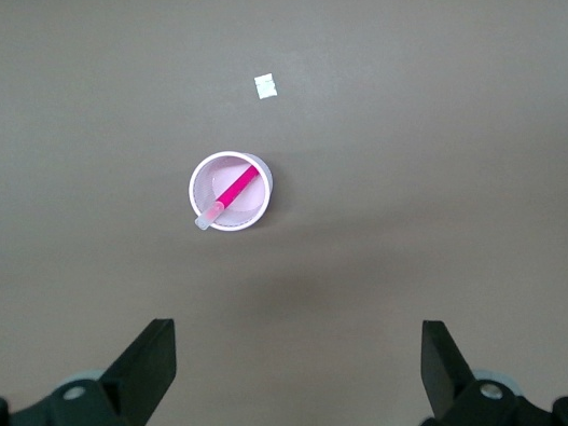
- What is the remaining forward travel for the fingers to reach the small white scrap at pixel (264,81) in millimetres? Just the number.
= 404
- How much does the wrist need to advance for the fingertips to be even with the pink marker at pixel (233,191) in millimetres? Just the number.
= 329
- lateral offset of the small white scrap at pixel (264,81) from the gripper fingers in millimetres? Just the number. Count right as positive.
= -73
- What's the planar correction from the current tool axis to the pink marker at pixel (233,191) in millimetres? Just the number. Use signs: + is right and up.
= (-100, 11)
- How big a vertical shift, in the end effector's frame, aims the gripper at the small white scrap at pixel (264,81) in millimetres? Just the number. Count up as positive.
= 147
